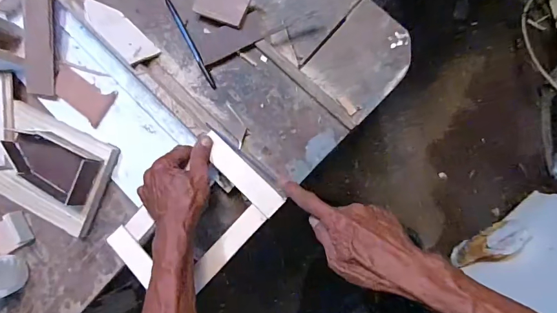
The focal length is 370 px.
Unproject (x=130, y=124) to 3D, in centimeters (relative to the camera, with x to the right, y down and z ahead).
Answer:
(-22.1, -4.8, 54.7)

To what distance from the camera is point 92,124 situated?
547 millimetres

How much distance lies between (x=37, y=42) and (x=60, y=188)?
226 millimetres

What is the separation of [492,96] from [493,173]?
0.226 metres

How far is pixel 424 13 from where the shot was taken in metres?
1.131

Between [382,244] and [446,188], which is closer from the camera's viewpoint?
[382,244]

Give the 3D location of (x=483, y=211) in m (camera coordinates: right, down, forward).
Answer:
(0.607, 0.165, 1.145)

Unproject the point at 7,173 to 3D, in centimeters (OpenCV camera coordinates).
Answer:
(-41.6, 2.7, 55.0)

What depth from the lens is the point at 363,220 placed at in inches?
15.11

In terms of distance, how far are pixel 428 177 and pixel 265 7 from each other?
876 millimetres

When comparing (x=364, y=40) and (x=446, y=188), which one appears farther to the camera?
(x=446, y=188)

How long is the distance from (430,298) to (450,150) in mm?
938

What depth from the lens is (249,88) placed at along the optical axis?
51.1 centimetres

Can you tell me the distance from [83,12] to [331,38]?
1.155ft

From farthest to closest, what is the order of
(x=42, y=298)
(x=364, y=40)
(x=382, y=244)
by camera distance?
(x=42, y=298), (x=364, y=40), (x=382, y=244)

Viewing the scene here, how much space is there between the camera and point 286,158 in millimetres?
498

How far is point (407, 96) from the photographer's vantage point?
120.0cm

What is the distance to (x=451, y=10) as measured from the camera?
44.22 inches

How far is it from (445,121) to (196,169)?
968 mm

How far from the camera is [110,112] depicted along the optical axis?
1.794 ft

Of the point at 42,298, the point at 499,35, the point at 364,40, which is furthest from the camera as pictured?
the point at 499,35

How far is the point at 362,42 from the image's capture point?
1.645 ft

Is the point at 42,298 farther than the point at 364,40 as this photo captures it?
Yes
